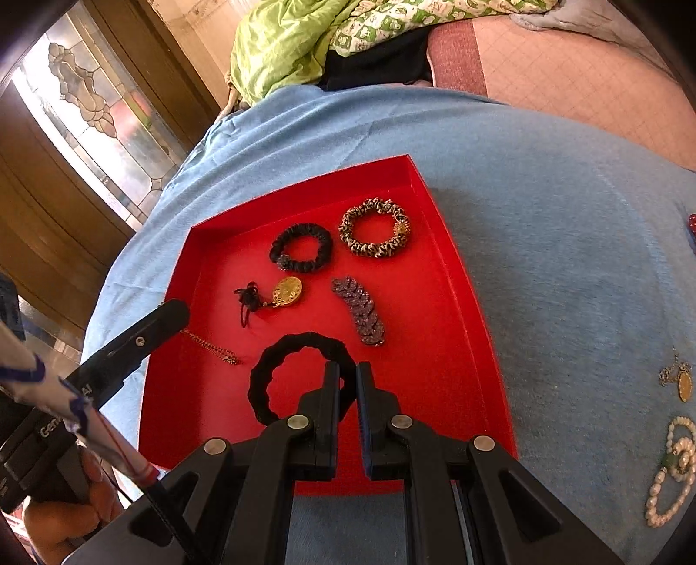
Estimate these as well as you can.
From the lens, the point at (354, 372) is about 119 millimetres away.
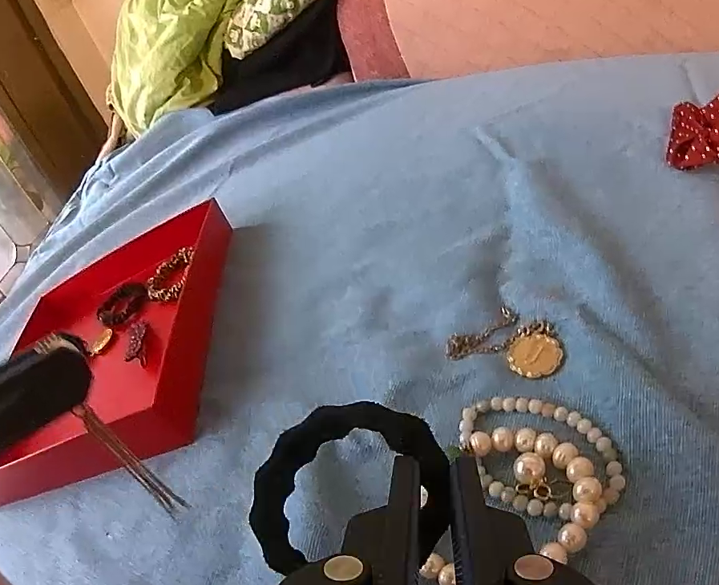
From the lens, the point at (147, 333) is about 360 millimetres away.
